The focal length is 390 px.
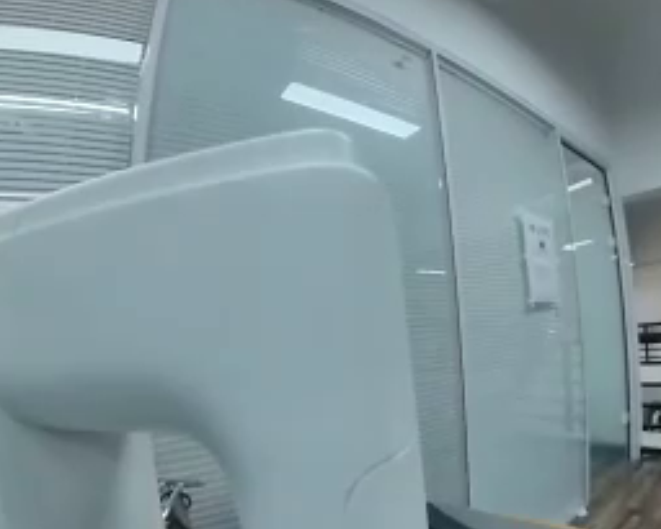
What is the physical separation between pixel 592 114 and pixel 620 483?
8.872ft

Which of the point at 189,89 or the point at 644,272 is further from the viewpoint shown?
the point at 644,272

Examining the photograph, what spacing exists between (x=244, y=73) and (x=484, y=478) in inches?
65.74

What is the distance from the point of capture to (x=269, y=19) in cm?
118.1

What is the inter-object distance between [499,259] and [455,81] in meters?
0.831

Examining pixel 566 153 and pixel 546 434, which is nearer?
pixel 546 434

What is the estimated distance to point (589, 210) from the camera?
226.2 centimetres

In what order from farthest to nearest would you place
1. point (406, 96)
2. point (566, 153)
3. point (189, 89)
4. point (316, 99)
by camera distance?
point (566, 153) > point (406, 96) > point (316, 99) > point (189, 89)

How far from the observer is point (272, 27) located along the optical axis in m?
1.182

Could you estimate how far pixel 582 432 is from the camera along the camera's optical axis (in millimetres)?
1805

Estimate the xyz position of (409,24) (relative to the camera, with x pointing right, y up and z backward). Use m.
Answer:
(0.308, 1.035, -1.527)

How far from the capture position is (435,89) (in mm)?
1530

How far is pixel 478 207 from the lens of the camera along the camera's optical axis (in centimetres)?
155.5

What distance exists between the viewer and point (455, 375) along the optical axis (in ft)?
4.369

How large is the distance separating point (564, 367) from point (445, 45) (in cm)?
171.7

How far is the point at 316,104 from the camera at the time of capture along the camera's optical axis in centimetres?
121.6

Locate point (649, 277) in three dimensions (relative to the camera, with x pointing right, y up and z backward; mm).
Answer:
(4260, -77, -4205)

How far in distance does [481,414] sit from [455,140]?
44.42 inches

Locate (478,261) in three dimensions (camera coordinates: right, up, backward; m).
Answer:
(0.596, 0.018, -1.495)

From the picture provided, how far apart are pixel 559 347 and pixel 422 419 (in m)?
1.035

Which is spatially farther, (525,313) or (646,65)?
(646,65)

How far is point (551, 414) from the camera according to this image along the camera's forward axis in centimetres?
164.5

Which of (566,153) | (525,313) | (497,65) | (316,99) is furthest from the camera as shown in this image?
(566,153)
